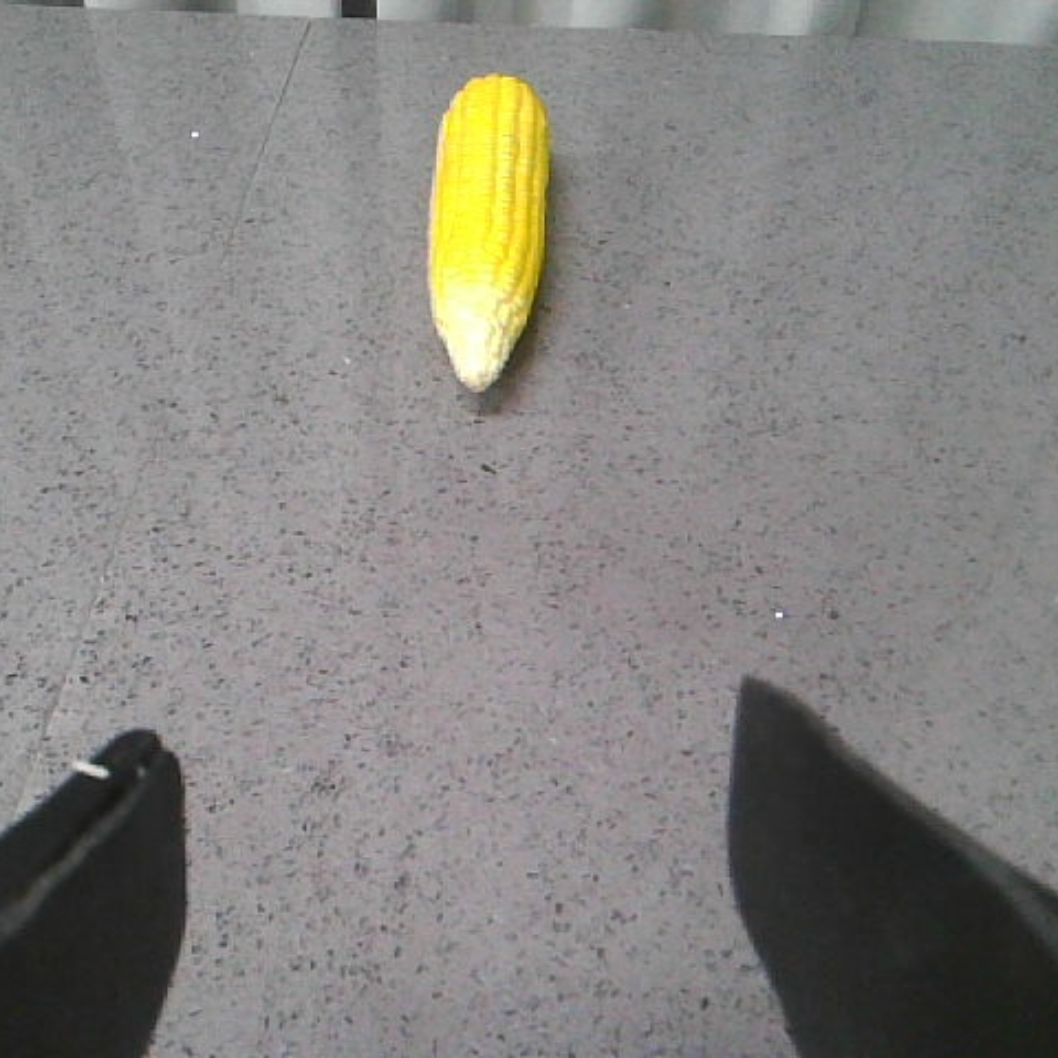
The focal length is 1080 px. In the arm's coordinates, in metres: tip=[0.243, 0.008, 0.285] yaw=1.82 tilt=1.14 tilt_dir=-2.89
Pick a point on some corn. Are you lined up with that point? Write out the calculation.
Corn: pixel (488, 221)
Spot straight below the gripper: below the picture
Gap right in the picture: about 0.013 m
Gap up in the picture: about 0.315 m
Picture right, in the arm's axes = (cos(yaw), sin(yaw)) = (cos(1.82), sin(1.82)) = (-0.247, 0.969)
Picture up, in the arm's axes = (-sin(yaw), cos(yaw)) = (-0.969, -0.247)
Move = gap right * picture right + gap up * picture up = 0.013 * (-0.247, 0.969) + 0.315 * (-0.969, -0.247) = (-0.308, -0.065) m
Target = tip + move = (0.243, 0.008) + (-0.308, -0.065) = (-0.065, -0.057) m
Distance to move = sqrt((-0.308)^2 + (-0.065)^2) = 0.315 m
Lined up (within 0.02 m)? 0.315 >= 0.02, so no
